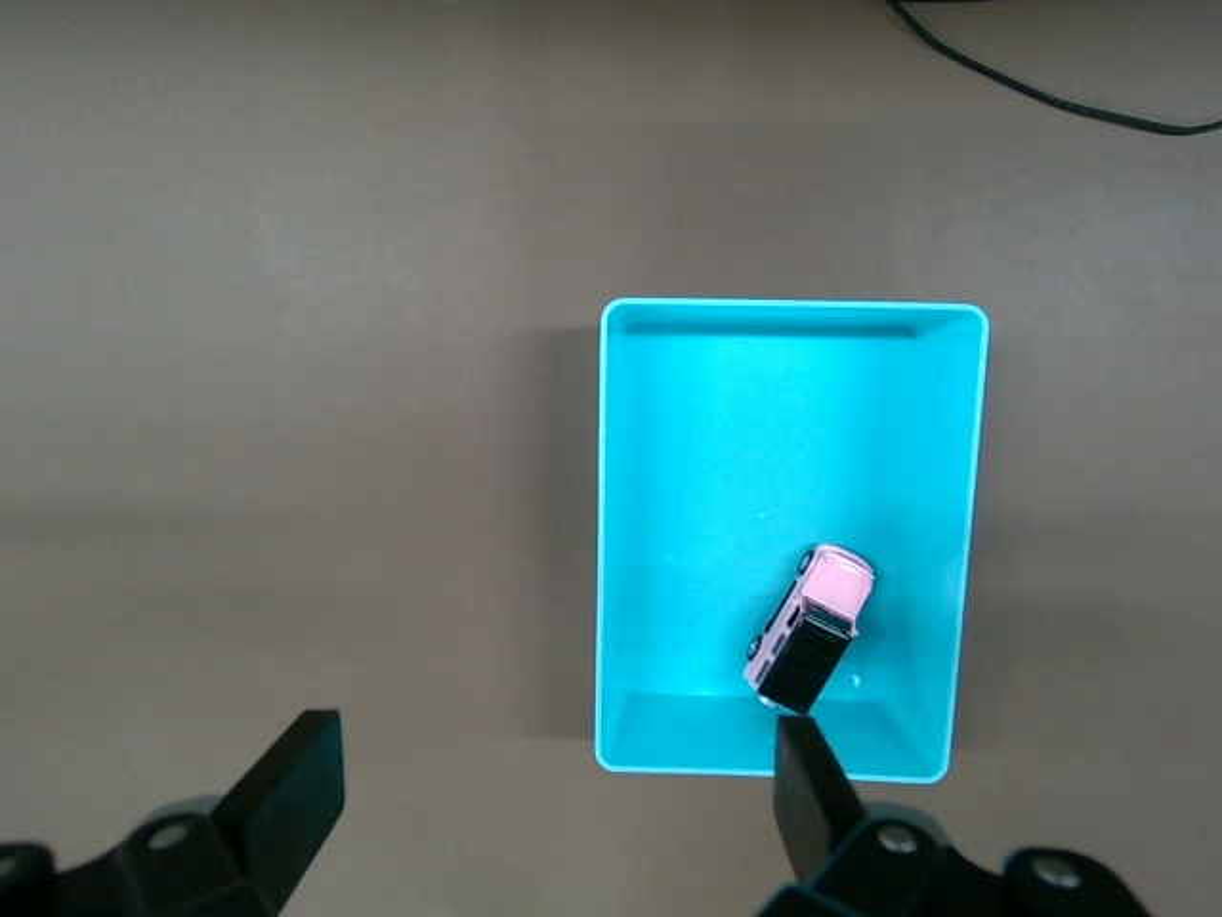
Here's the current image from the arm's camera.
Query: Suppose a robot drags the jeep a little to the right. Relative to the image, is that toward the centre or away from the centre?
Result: away from the centre
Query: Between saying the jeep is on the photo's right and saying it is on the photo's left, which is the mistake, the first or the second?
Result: the second
